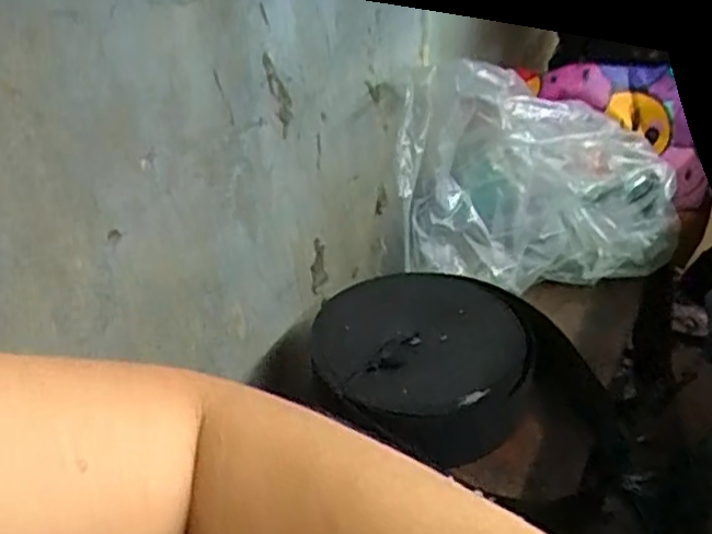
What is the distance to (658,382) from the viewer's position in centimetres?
147.2

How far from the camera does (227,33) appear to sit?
62.8cm

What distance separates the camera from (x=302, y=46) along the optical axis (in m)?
0.711

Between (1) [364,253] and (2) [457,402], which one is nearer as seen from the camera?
(2) [457,402]

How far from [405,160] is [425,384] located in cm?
25.9

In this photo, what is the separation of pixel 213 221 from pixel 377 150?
31.1 centimetres

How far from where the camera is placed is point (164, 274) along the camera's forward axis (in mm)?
611

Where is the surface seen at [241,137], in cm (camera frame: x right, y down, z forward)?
(-10.5, -11.9, 65.3)

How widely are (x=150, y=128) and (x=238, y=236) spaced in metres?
0.163

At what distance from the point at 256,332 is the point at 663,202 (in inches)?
20.01

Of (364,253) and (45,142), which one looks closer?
(45,142)

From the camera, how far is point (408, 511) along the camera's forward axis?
0.205 m

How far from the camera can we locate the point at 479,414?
0.637 meters

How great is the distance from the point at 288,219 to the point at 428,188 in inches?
6.25

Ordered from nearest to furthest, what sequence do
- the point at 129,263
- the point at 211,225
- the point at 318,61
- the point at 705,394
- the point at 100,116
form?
the point at 100,116, the point at 129,263, the point at 211,225, the point at 318,61, the point at 705,394

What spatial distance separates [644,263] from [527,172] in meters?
0.174

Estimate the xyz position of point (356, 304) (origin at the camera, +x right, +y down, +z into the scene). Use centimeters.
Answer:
(0.1, 3.9, 73.9)

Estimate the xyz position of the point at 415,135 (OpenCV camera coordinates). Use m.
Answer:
(0.066, -0.146, 0.786)

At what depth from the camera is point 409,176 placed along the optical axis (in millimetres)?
779

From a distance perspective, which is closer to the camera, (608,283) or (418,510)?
(418,510)

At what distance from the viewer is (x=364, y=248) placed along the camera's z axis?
90.6cm

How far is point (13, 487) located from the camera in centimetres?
18.8

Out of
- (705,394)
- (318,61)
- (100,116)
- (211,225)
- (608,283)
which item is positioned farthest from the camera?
(705,394)
